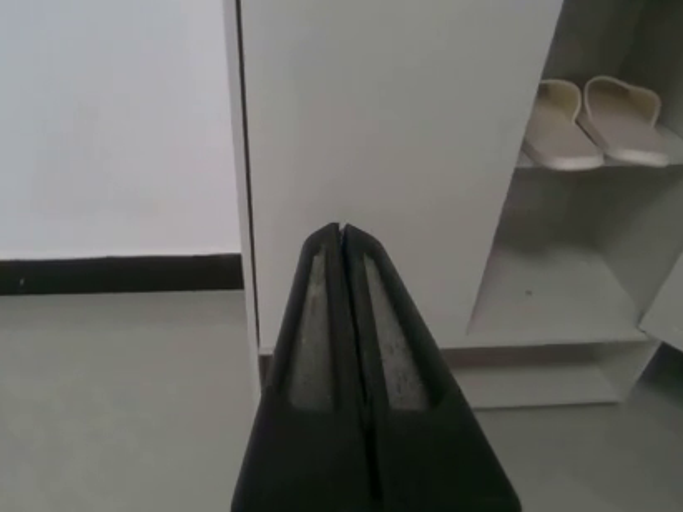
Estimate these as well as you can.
> From where this photo was taken, how far away is the spot at pixel (501, 52), in m?
0.416
> Say the depth of the spot at pixel (547, 20). (Unit: m)
0.406
> Which is nearer to the camera, would you say: the spot at pixel (542, 153) or the spot at pixel (67, 411)?
spot at pixel (542, 153)
> The spot at pixel (62, 489) or the spot at pixel (108, 178), farther from camera?
spot at pixel (108, 178)
> Say the depth of the spot at pixel (481, 90). (Unit: m)
0.434
> How distant is the spot at pixel (542, 153) from the spot at pixel (547, 20), in m?
0.163
